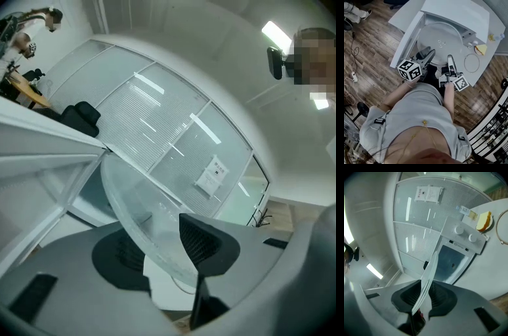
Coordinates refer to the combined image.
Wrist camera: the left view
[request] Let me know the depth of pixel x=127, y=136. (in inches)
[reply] 41 in.
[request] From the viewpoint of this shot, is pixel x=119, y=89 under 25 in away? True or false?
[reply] False.
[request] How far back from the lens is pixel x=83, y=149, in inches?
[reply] 5 in.
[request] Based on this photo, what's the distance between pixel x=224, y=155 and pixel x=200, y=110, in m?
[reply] 0.70 m.
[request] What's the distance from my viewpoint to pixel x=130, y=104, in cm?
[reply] 105 cm.
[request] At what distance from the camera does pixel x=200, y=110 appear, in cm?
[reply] 121 cm.
